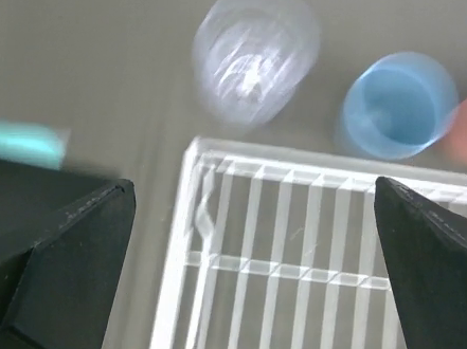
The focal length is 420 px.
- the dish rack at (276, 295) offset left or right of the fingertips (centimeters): right: 2.4
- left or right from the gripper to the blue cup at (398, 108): right
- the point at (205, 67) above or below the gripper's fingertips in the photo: above
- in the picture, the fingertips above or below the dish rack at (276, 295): above
